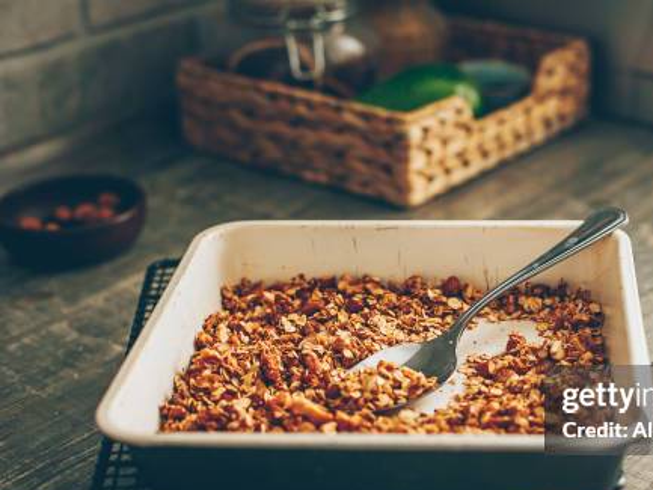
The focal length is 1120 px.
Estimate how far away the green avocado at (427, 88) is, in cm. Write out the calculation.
Edges: (358, 95), (481, 98)
Real size ≈ 12.7 cm
Size in the image = √((481 − 358)² + (98 − 95)²) = 123 px
Depth = focal length × real size ÷ size in the image = 1120 × 12.7 ÷ 123 = 115.6 cm
